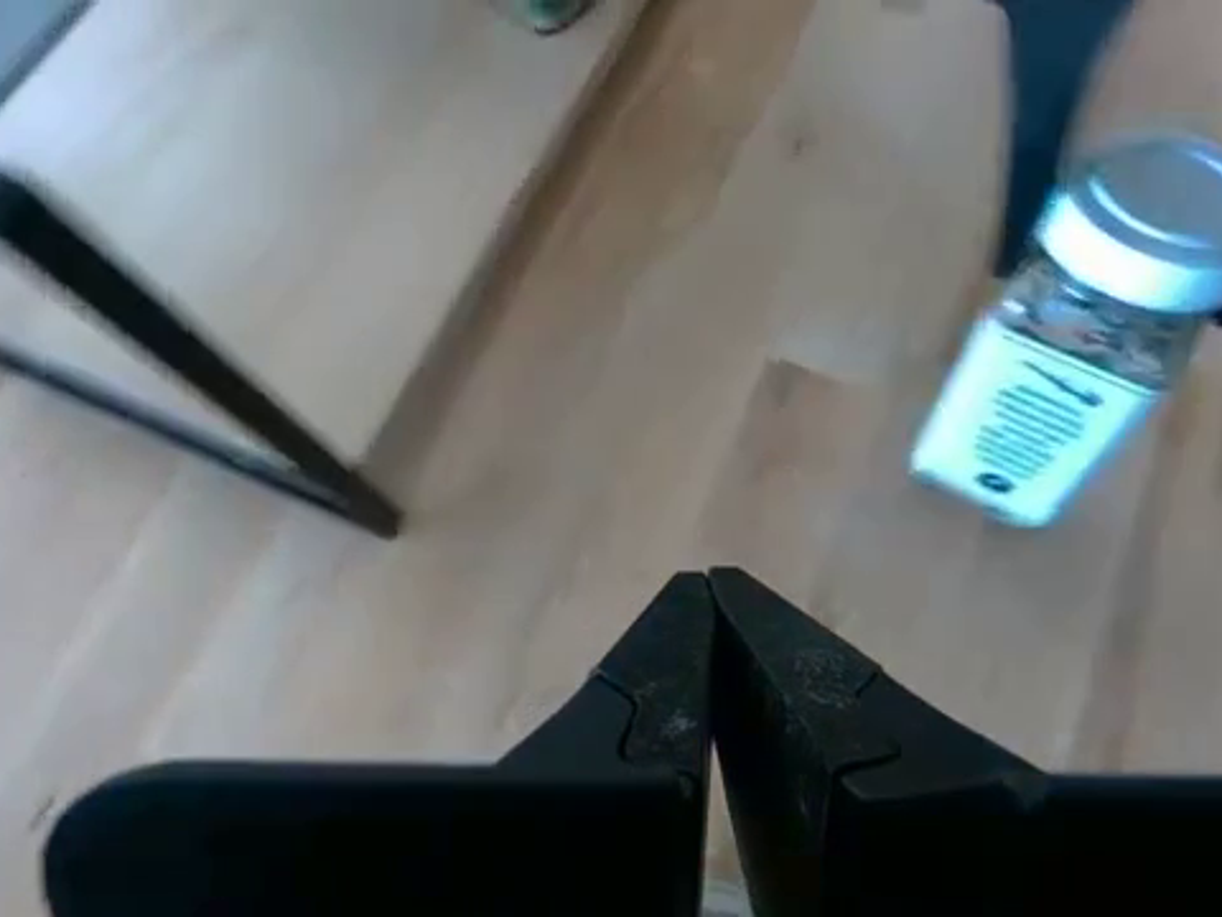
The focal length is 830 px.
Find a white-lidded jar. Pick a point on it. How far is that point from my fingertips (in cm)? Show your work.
Where the fingertips would meet: pixel (697, 610), depth ≈ 11.0 cm
White-lidded jar: pixel (1162, 230), depth ≈ 16.4 cm
Ahead = object depth - fingertip depth = 16.4 - 11.0 = 5.4 cm
Right of the fingertips ≈ 9.8 cm
Down from the fingertips ≈ -6.6 cm
Straight-line distance = √(ahead² + right² + down²) = √(5.4² + 9.8² + (-6.6)²) = 13.0 cm
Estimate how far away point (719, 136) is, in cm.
33.5
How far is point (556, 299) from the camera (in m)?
0.312
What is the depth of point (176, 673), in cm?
26.7
